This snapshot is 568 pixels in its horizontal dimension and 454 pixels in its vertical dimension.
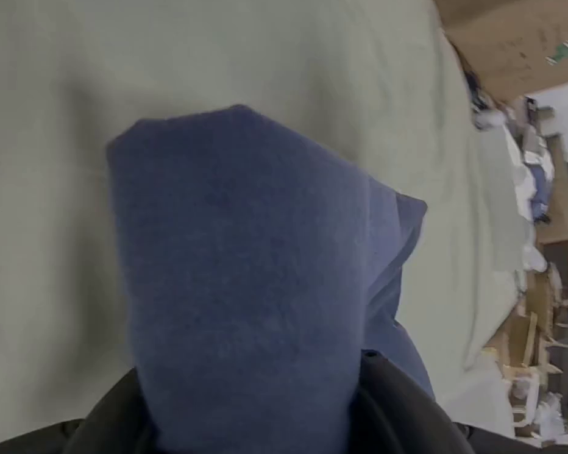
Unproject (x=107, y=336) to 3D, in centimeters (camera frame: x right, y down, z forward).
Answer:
(-6.8, 4.5, 12.1)

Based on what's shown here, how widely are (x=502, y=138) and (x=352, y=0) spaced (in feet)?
1.489

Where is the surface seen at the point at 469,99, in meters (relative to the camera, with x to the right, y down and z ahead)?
(0.396, -0.259, 0.633)

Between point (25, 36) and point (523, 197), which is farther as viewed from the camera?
point (523, 197)

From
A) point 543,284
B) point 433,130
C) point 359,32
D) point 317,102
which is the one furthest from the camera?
point 543,284

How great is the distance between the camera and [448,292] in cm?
37.6

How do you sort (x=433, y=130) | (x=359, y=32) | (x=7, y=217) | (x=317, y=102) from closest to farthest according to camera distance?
1. (x=7, y=217)
2. (x=317, y=102)
3. (x=359, y=32)
4. (x=433, y=130)

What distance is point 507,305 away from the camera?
2.252 ft

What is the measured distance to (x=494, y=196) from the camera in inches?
23.05

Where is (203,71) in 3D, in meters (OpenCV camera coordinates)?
(-0.042, -0.080, 0.164)

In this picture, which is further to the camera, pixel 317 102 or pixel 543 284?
pixel 543 284

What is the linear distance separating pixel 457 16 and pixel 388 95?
1.550ft

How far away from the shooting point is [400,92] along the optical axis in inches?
13.46

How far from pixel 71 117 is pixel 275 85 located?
126mm

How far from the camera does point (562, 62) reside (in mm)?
662

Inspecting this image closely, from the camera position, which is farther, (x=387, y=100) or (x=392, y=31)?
(x=392, y=31)

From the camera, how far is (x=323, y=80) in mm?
240

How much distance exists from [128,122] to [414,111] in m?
0.329

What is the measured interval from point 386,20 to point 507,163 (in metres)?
0.391

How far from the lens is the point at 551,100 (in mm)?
2051

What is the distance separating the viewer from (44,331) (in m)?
0.104

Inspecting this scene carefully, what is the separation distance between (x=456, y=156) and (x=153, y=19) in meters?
0.448

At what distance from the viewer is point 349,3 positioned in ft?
0.968
